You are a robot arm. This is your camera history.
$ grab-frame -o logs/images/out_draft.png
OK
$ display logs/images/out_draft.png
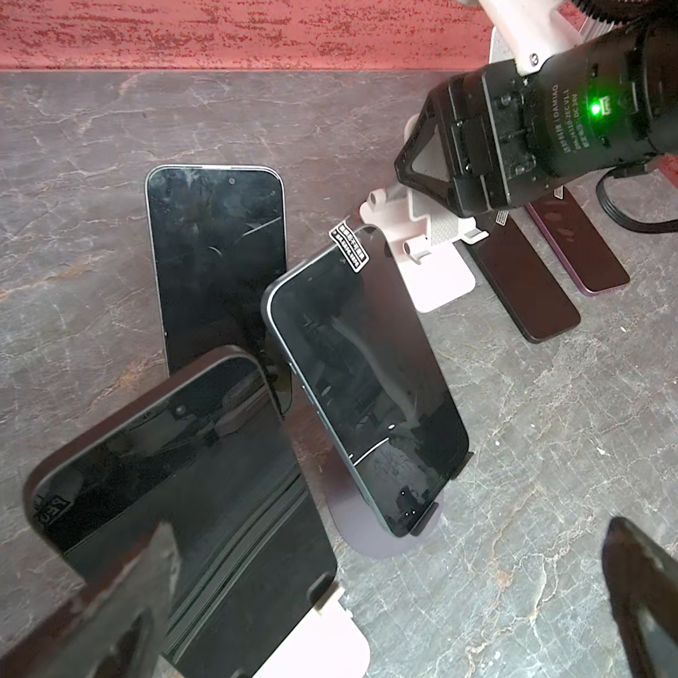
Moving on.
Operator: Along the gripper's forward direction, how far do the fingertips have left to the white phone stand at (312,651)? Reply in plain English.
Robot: I'd say 73 mm.
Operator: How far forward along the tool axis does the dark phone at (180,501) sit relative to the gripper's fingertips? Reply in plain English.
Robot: Close to 40 mm.
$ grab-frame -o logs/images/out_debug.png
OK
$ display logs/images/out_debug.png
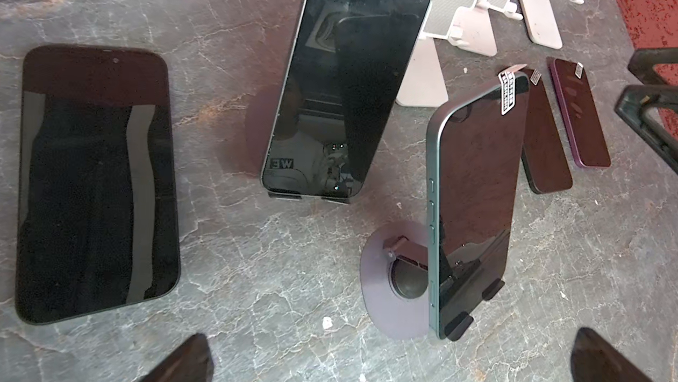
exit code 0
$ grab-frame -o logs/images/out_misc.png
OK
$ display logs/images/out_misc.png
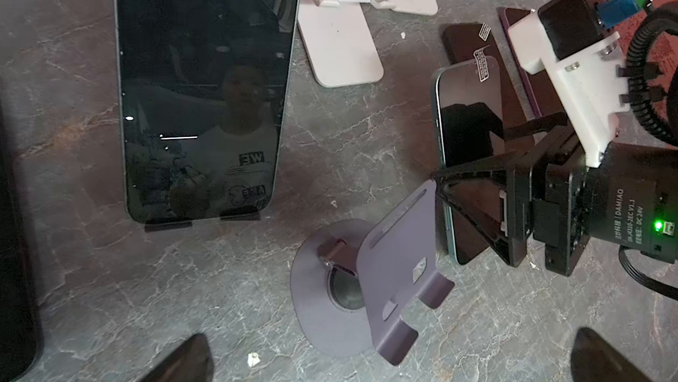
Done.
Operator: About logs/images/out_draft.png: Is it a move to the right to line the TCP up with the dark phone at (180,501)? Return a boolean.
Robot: false
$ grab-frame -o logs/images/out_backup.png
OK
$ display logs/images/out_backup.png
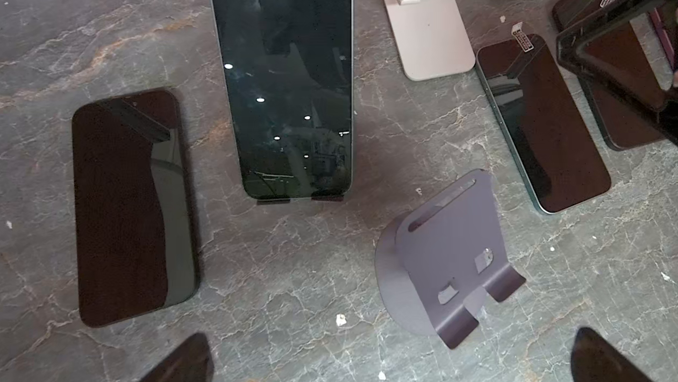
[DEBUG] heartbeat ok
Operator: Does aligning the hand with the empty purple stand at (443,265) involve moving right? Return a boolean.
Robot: true
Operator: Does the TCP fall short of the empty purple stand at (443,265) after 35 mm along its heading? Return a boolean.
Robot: true
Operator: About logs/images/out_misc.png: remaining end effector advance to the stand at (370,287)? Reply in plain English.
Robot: 63 mm.
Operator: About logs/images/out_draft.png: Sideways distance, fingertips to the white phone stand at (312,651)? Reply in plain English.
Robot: About 42 mm to the left, I think.
